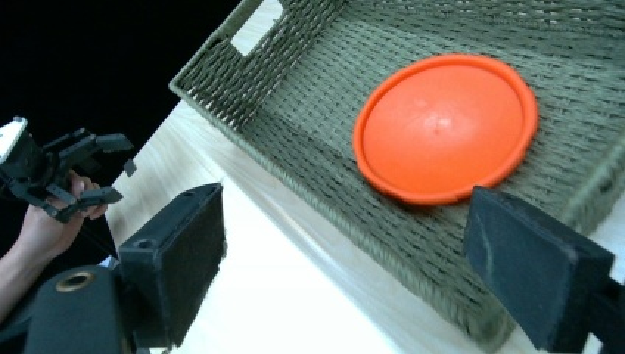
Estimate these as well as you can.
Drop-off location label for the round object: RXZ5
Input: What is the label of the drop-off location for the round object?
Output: The drop-off location label is RXZ5.
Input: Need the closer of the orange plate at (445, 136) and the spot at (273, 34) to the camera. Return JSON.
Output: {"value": "orange plate at (445, 136)"}
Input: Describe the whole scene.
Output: A woven grey-green basket holding a round orange object sits on a pale surface, with dark gripper fingers in the foreground. At the left, a hand is holding or touching another dark device against a black background.
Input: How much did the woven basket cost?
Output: Can't tell from the photo
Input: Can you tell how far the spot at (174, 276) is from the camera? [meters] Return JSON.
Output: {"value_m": 0.069}
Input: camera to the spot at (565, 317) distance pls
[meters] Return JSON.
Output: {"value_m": 0.064}
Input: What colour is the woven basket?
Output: Greyish green
